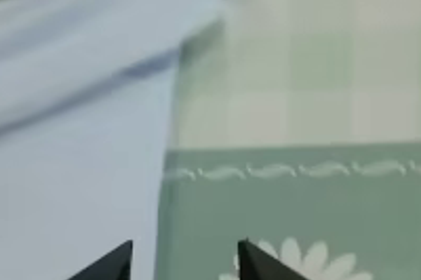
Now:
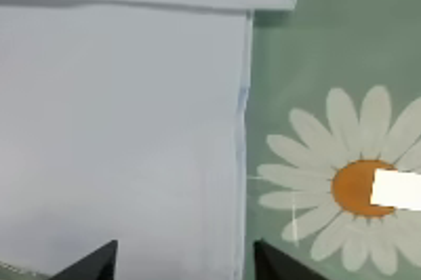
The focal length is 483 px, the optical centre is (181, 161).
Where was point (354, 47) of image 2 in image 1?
[274, 218]
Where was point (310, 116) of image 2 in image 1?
hidden
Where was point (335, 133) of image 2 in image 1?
hidden
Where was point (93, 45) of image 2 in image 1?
[100, 221]
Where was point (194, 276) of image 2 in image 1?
out of view
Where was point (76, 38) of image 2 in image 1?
[88, 218]
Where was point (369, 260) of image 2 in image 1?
out of view
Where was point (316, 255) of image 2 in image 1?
out of view
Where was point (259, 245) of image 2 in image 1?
on the gripper
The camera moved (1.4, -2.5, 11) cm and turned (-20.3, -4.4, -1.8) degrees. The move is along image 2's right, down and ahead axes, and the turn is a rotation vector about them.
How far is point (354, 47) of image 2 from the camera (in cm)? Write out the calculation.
Same point in image 1: (274, 218)
Lens distortion: small
Corrected for the turn = (274, 218) rotated by (20.3, 4.4, 1.8) degrees = (317, 48)
Disparity in x = 317 - 354 = -37 px
Pixels from centre = 317 - 181 = 136 px
Depth = (focal length * move right - pixels from centre * move ahead) / disparity = (483 * 1.4 - 136 * 11) / (-37) = (676.2 - 1496) / (-37) = -819.8 / (-37) = 22.2 cm
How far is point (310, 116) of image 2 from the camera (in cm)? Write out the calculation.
Same point in image 1: hidden, so can't triangulate
Estimated depth ~ 24.6 cm
